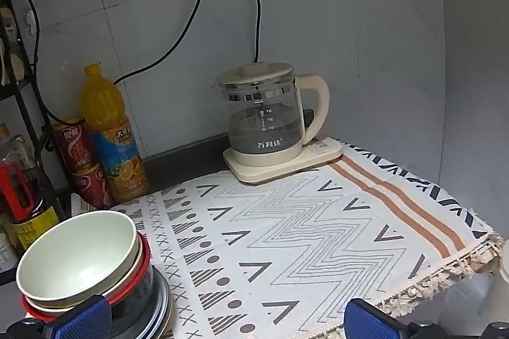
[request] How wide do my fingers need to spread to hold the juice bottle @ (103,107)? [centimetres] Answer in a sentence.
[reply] To fit around the juice bottle @ (103,107), the fingers should spread 7.6 centimetres.
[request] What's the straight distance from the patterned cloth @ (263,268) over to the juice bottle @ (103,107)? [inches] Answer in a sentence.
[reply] The segment joining the patterned cloth @ (263,268) and the juice bottle @ (103,107) has a length of 15.8 inches.
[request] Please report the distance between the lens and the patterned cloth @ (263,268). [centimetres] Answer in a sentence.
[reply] The distance from the camera to the patterned cloth @ (263,268) is 48.7 centimetres.
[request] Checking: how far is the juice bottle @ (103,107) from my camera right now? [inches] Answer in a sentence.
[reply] From where the picture was taken, the juice bottle @ (103,107) is about 24.1 inches away.
